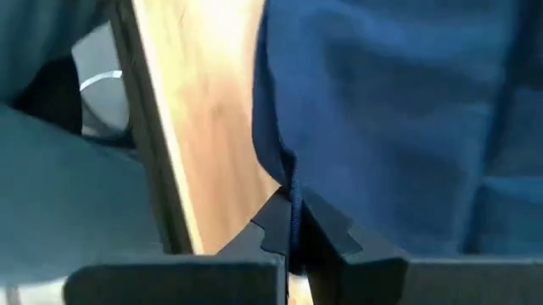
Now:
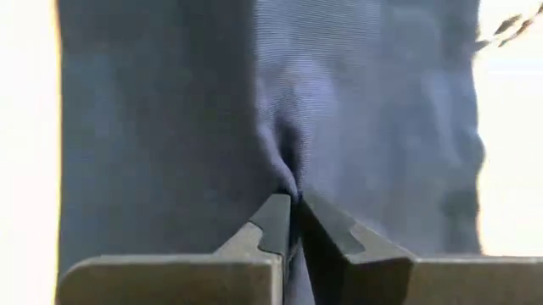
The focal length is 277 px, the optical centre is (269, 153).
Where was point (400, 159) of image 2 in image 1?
out of view
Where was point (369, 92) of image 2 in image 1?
out of view
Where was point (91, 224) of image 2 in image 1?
out of view
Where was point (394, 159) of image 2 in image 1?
out of view
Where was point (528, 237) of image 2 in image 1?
out of view
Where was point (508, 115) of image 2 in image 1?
out of view
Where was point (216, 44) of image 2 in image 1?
out of view
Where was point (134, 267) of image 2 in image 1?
on the gripper
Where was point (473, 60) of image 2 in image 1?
out of view
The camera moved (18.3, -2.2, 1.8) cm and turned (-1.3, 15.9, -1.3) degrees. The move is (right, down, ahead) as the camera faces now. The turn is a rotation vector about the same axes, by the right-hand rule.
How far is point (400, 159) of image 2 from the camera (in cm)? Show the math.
Match in image 1: out of view, so can't triangulate
Estimated depth: about 13.3 cm
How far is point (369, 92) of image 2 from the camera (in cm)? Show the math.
Match in image 1: out of view, so can't triangulate
Estimated depth: about 13.2 cm
